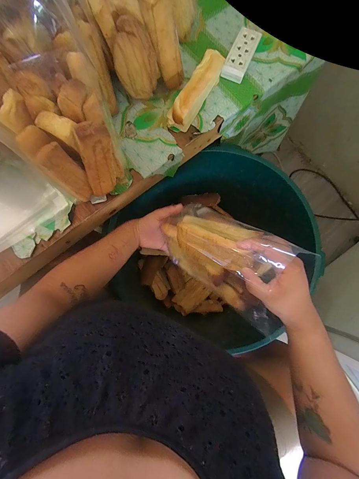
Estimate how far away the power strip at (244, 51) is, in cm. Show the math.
Opposite edges: (252, 29), (229, 80)
True size ≈ 10.9 cm
Apparent size = √((252 − 229)² + (80 − 29)²) = 56 px
Focal length ≈ 230 px
Distance = focal length × true size ÷ apparent size = 230 × 10.9 ÷ 56 = 44.8 cm
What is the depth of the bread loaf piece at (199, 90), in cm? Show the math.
Opposite edges: (218, 52), (170, 128)
True size ≈ 16.5 cm
Apparent size = √((218 − 170)² + (128 − 52)²) = 90 px
Distance = focal length × true size ÷ apparent size = 230 × 16.5 ÷ 90 = 42.2 cm
